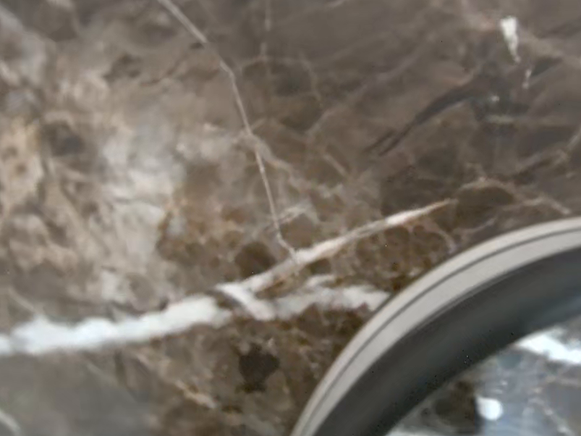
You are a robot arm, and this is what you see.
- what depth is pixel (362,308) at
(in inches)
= 3.8
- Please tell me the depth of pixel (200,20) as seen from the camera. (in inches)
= 3.5
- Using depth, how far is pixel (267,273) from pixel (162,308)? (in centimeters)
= 2.1
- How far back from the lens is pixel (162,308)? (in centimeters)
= 9.8
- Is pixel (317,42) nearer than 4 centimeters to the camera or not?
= No.
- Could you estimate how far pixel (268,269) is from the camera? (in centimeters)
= 9.6
